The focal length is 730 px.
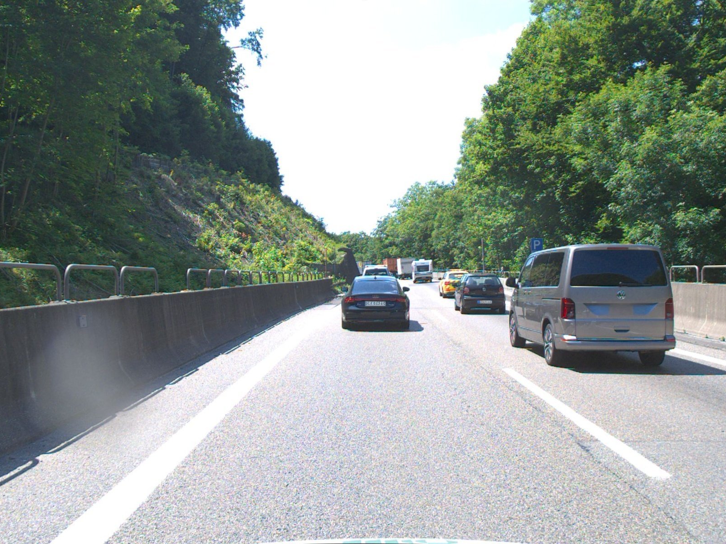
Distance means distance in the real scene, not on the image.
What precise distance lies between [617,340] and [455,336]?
710 centimetres

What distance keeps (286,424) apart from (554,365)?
247 inches

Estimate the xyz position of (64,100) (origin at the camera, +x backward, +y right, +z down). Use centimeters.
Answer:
(-4168, -1701, -931)

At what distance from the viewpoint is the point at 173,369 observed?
36.6ft

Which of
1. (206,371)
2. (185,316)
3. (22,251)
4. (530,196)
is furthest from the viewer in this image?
(530,196)

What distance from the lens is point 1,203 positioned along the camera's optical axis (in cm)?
4229

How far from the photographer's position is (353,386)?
9915 millimetres

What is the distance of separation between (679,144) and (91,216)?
110 ft

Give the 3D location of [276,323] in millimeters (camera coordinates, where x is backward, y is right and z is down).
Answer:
(-23000, -2727, 1536)

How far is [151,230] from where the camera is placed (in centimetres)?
4984

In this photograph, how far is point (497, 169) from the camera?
50.5m

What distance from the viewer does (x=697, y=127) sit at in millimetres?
30406

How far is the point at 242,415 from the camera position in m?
7.96

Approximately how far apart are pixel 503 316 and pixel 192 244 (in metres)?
32.0

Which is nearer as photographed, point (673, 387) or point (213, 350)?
point (673, 387)

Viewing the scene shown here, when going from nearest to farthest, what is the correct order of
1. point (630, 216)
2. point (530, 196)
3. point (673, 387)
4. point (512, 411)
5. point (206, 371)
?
point (512, 411)
point (673, 387)
point (206, 371)
point (630, 216)
point (530, 196)

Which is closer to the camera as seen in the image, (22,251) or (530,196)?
(22,251)

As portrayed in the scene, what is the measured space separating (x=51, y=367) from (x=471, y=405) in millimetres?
4574

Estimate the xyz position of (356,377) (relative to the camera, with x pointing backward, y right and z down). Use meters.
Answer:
(-10.98, -0.09, 1.51)

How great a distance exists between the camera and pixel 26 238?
3532cm

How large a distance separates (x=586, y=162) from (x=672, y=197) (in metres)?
4.46

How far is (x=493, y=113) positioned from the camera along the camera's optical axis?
4983cm

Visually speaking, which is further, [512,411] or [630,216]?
[630,216]
